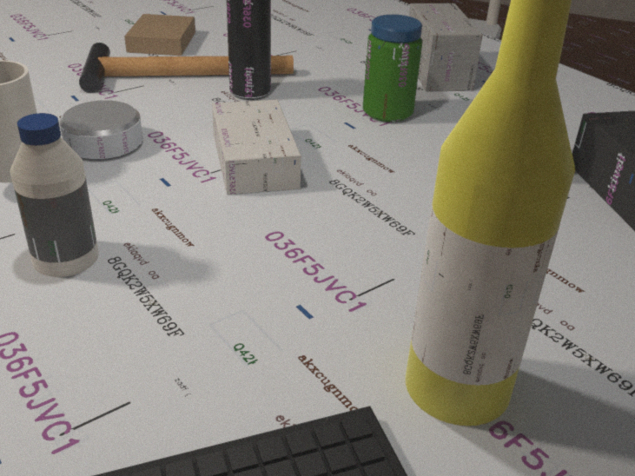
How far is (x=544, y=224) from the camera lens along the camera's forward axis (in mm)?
395

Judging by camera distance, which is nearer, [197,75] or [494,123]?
[494,123]

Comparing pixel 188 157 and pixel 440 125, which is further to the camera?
pixel 440 125

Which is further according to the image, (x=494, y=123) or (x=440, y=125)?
(x=440, y=125)

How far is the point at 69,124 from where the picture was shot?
75.2 centimetres

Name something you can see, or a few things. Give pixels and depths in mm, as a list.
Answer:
- bottle [53, 199]: 557 mm
- hammer [159, 66]: 937 mm
- can [102, 129]: 745 mm

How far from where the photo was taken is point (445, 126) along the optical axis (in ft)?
2.83

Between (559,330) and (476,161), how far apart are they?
243 millimetres

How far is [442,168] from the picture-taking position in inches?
15.96

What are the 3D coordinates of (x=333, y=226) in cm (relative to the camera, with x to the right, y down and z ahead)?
(1.5, -1.1, 67.7)

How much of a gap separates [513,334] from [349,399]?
127mm

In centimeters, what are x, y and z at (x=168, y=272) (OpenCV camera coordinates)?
(-12.7, 2.9, 61.0)

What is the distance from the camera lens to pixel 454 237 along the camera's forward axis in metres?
0.41

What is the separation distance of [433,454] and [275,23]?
85.4cm

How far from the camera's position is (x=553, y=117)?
0.38 meters

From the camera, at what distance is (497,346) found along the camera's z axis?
0.44 meters

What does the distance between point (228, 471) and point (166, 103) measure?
0.56 m

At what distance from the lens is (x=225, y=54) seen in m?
1.03
